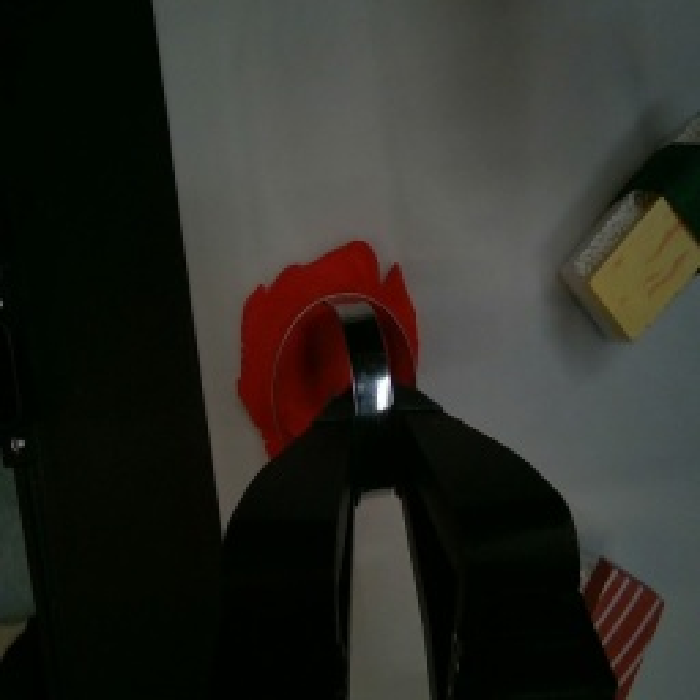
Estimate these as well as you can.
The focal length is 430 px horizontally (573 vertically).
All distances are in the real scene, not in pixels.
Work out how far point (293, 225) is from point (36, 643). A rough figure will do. The distance is about 24cm.
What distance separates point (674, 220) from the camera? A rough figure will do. About 17cm.
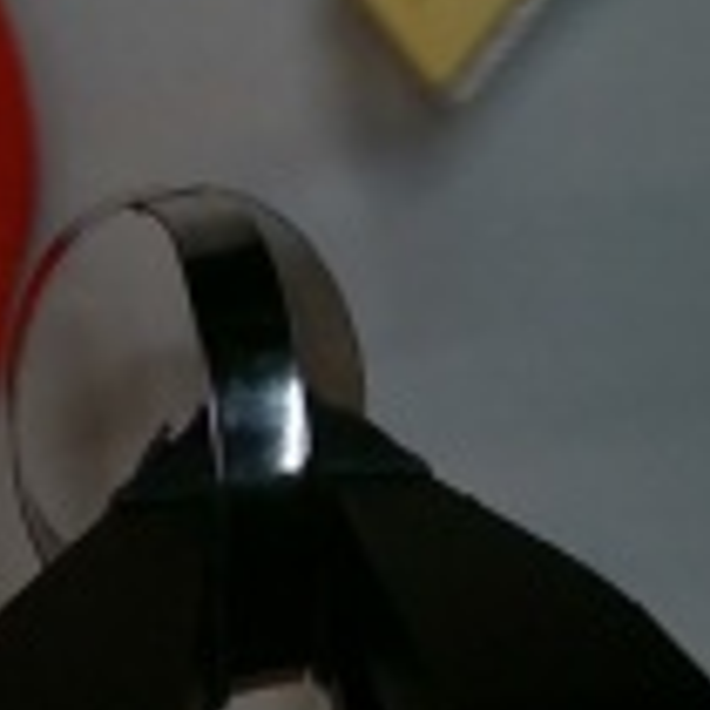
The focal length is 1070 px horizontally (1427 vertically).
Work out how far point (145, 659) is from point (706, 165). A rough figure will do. The distance is about 20cm.
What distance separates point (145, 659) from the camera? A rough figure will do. About 8cm.
